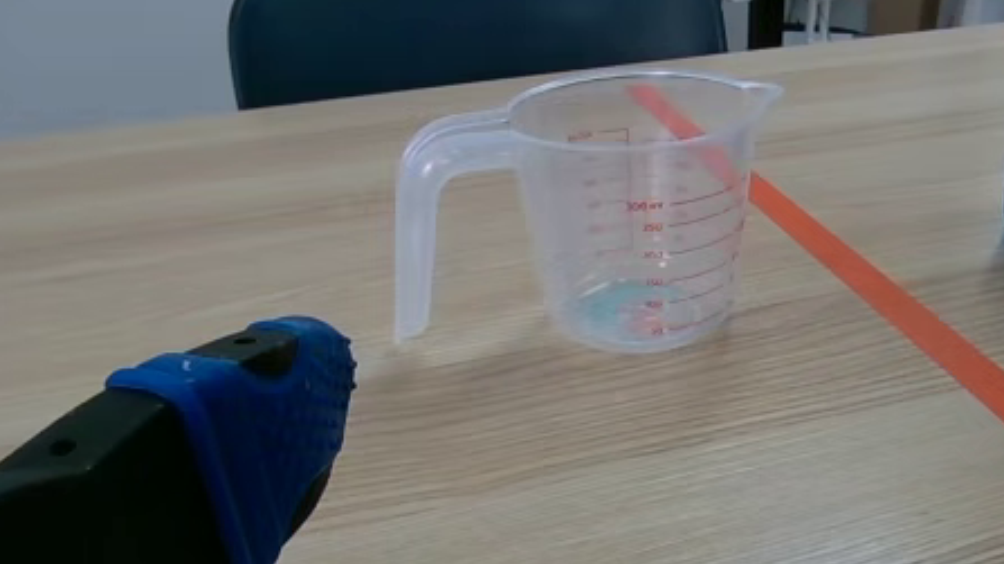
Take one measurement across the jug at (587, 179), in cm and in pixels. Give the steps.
True span ≈ 10.6 cm
Edges: (580, 340), (593, 75)
Apparent span = sqrt((593 - 580)^2 + (340 - 75)^2) = 265 px
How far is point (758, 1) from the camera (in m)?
1.997
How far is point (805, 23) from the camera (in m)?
2.311
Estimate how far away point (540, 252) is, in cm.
32.2
